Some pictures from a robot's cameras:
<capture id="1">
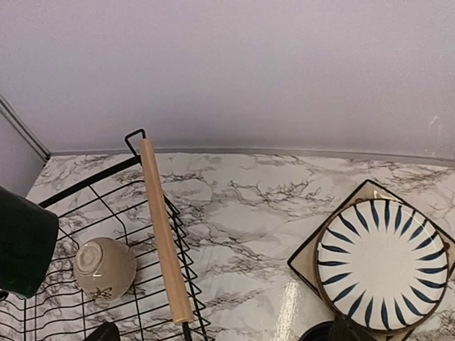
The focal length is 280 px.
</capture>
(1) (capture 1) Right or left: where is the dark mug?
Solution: Left
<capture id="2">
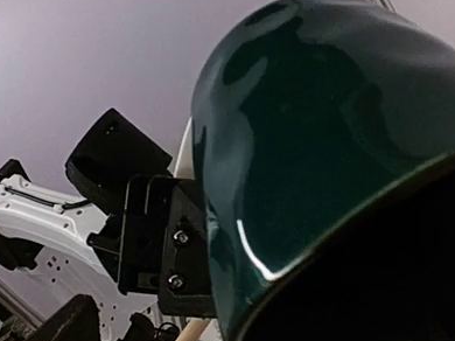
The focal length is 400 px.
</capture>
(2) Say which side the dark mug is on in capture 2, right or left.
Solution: Right
